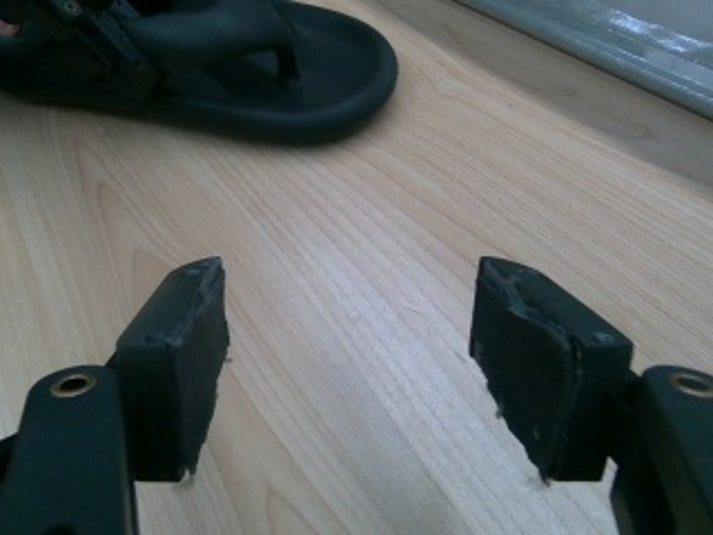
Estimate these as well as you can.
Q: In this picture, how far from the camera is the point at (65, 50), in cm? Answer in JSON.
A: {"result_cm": 27.3}
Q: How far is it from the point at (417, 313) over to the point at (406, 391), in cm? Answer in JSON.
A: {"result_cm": 3.2}
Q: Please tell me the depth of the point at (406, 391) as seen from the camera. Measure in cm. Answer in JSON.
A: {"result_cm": 17.3}
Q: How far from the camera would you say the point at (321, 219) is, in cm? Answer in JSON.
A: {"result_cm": 22.2}
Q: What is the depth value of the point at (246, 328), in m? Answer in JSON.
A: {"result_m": 0.192}
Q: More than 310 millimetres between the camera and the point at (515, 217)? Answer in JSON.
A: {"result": false}
